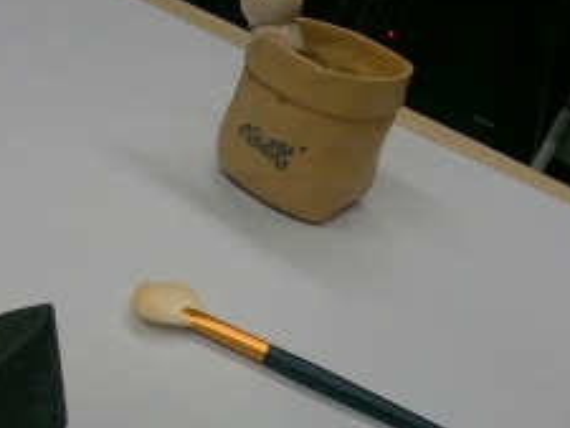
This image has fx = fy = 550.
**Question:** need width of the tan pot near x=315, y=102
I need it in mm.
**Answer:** Around 74 mm

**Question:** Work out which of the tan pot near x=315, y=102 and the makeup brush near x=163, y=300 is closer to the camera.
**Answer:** The makeup brush

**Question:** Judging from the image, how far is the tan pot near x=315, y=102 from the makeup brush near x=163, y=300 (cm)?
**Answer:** Around 10.9 cm

